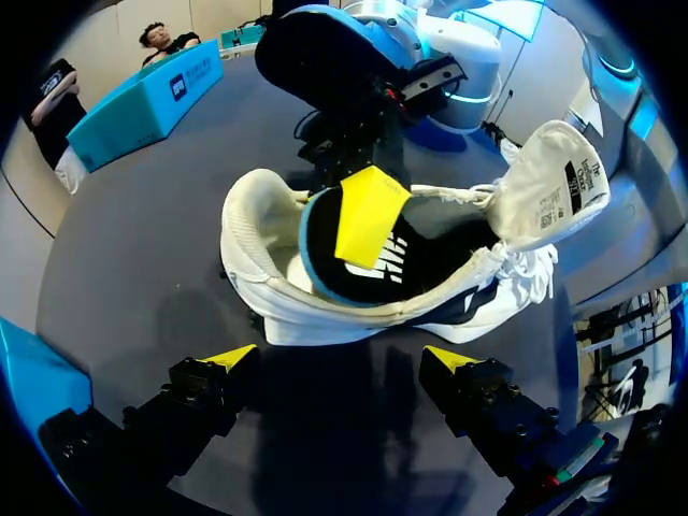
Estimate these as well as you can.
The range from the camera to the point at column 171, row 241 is 19.5 centimeters.
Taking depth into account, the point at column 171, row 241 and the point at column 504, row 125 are 275.7 centimeters apart.
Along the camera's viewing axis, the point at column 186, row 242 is 19.6 centimeters out.
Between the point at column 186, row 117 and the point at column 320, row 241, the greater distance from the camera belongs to the point at column 186, row 117.
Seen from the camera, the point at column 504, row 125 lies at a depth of 159.8 centimeters.
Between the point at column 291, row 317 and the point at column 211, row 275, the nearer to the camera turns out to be the point at column 291, row 317.
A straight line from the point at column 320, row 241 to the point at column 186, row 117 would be 47.5 centimeters long.
